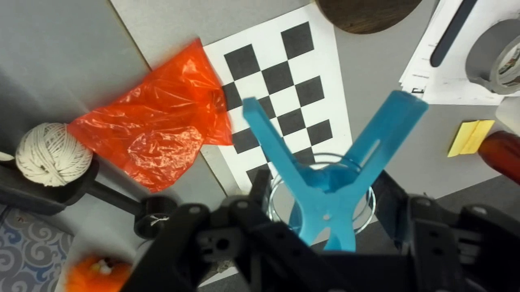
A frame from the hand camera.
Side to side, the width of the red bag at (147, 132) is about one hundred eighty-three millimetres.
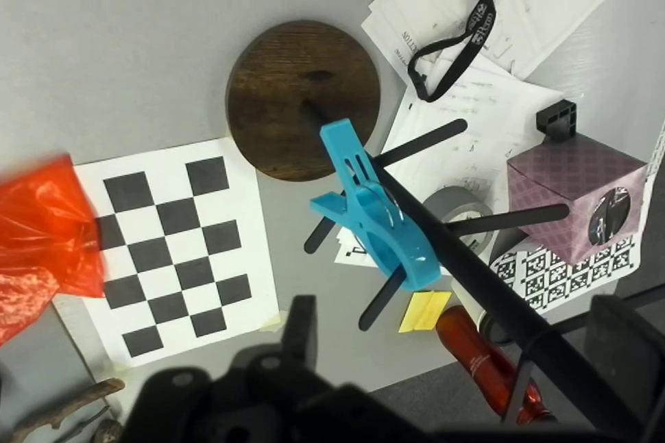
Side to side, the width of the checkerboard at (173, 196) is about one hundred seventy-eight millimetres.
